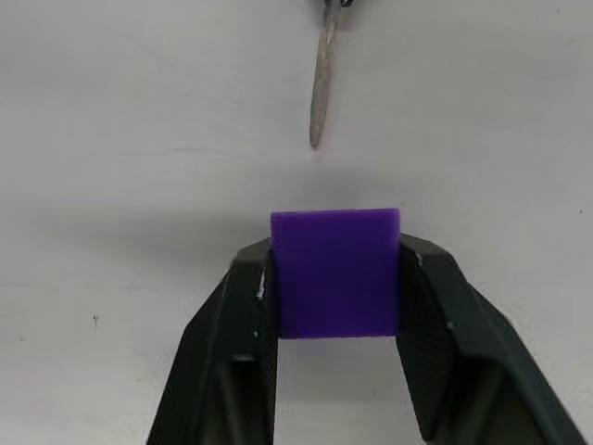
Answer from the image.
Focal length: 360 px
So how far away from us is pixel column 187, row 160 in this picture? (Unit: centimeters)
10.8 centimeters.

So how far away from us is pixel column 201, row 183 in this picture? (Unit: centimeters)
10.8 centimeters.

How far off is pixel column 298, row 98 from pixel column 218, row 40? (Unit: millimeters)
29 millimeters.

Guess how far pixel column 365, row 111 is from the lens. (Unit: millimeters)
104 millimeters.

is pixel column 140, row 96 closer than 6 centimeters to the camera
No.

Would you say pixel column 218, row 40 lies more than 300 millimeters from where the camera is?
No.

